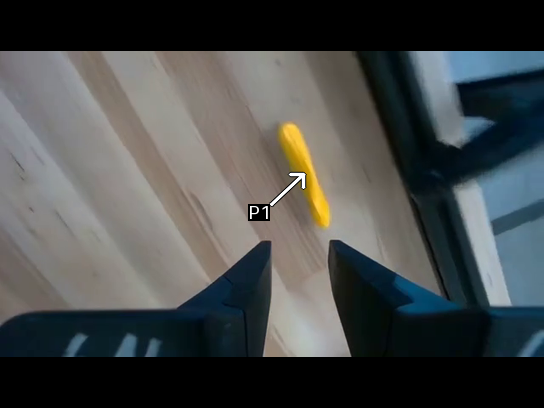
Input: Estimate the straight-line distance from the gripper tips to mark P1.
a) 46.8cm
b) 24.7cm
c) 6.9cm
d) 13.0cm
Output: c)
